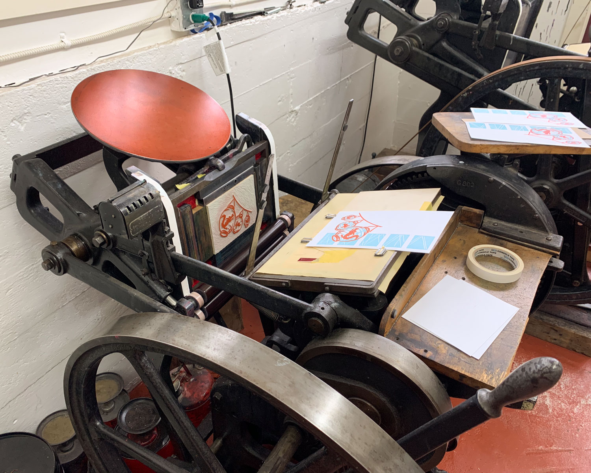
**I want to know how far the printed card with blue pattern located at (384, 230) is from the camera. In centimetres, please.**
Around 110 centimetres.

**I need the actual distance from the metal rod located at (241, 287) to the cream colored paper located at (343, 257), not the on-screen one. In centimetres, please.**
The distance is about 18 centimetres.

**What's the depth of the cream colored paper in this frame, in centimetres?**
It's roughly 104 centimetres from the lens.

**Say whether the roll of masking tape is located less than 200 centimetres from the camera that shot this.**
Yes.

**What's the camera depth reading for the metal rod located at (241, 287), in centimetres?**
Its depth is about 100 centimetres.

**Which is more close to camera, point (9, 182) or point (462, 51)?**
Pretty sure it's point (9, 182).

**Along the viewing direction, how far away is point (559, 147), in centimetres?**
The depth is 119 centimetres.

